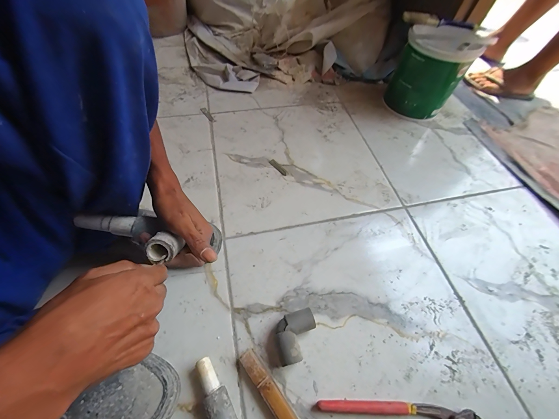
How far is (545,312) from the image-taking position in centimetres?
42.8

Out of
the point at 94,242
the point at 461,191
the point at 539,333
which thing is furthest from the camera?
the point at 461,191

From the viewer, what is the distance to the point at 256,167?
22.95 inches

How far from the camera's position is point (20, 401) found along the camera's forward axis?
0.434ft

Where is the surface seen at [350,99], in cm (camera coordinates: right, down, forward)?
(22.0, -34.4, 75.1)

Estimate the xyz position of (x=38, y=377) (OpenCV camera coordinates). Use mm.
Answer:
(-140, 98, 140)

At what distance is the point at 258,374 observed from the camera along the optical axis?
34.8 cm

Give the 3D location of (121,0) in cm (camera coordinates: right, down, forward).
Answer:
(-9.8, -12.9, 14.9)

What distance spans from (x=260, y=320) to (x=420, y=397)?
0.261m

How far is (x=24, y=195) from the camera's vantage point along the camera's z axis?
0.733 feet

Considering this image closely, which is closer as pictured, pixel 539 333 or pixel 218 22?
pixel 539 333

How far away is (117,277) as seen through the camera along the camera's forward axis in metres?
0.193

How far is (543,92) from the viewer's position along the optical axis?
1.084m

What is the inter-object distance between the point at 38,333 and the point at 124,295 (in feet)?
0.158

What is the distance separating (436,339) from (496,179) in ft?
1.455

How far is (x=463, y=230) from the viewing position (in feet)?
1.679

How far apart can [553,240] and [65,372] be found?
2.625 ft

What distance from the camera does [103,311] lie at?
0.174 m

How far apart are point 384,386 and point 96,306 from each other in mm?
395

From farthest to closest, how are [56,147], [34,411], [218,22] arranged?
1. [218,22]
2. [56,147]
3. [34,411]

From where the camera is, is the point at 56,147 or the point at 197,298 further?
the point at 197,298

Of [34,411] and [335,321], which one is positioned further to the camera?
[335,321]

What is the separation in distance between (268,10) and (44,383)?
912 mm
